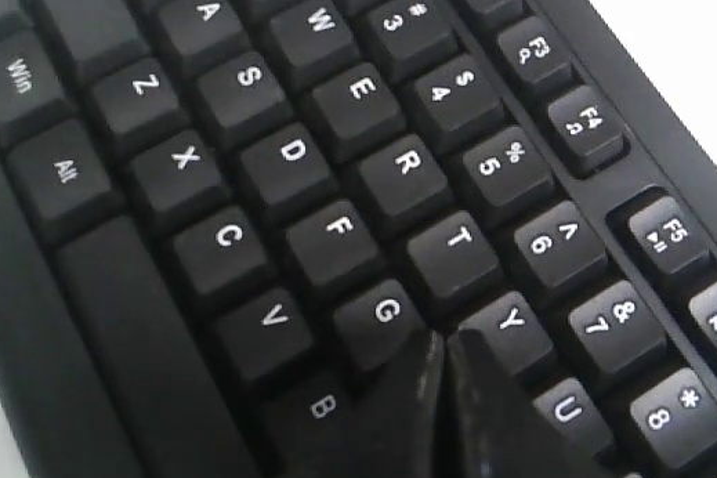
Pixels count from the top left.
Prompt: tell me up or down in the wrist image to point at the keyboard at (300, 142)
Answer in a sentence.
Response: Nudge it up.

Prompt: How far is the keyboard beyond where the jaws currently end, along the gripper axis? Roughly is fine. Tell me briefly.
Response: Around 3 cm forward.

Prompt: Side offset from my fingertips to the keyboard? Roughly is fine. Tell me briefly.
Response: Approximately 3 cm left.

